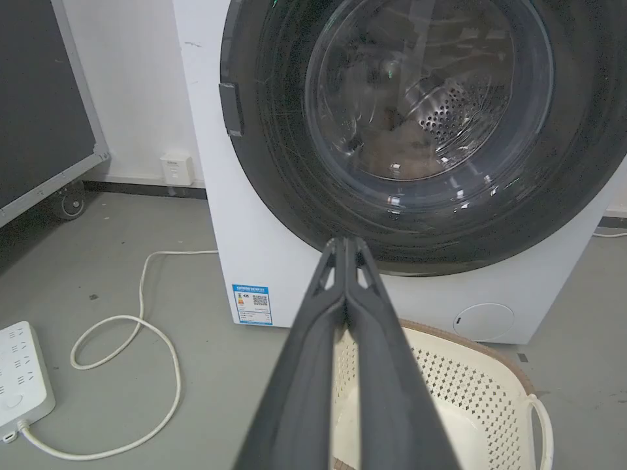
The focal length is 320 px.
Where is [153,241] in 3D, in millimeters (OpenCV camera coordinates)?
(-471, 18, 999)

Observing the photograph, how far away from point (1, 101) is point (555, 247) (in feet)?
3.997

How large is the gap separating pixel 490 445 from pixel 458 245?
0.325 meters

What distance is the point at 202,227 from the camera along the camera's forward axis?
41.46 inches

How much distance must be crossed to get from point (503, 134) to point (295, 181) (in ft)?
0.977

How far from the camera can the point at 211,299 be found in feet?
2.594

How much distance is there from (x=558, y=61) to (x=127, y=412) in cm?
82.0

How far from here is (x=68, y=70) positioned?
962mm

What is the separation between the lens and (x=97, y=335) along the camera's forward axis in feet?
2.369

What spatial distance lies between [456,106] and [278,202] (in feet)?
0.922

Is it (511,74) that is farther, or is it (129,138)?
(129,138)

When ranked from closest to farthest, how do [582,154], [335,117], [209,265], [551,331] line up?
[582,154], [335,117], [551,331], [209,265]

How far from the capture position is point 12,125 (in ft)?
2.701

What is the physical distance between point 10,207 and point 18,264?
0.592ft

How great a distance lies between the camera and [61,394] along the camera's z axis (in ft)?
2.022

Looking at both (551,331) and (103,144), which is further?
(103,144)

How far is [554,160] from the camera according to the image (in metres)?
0.357

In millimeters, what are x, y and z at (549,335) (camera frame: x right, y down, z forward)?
(533, 230, 665)

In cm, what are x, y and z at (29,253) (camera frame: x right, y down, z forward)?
(-80.9, 5.3, 97.6)

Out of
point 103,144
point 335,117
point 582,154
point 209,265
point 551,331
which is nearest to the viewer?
point 582,154

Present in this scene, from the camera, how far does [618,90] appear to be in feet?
0.969

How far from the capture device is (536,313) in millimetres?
561

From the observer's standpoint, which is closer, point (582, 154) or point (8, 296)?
point (582, 154)
